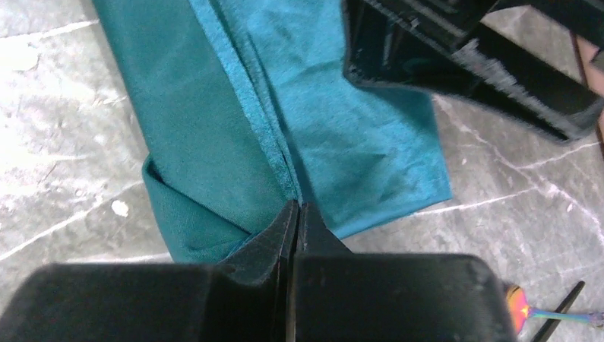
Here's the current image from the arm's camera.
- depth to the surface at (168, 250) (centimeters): 17.1
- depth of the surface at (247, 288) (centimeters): 4.4
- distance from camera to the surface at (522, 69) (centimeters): 10.8
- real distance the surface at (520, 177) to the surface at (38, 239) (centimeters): 32.2
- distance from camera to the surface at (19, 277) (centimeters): 15.0
